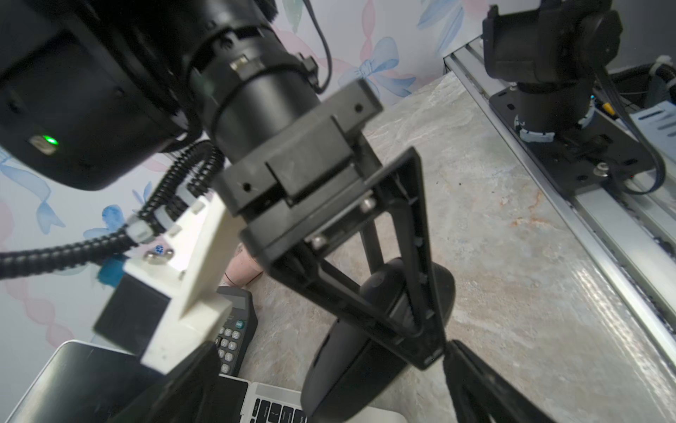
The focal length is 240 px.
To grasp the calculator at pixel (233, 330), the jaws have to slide left.
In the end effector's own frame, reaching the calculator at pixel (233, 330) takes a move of 0.155 m to the left, 0.229 m down and 0.191 m forward.
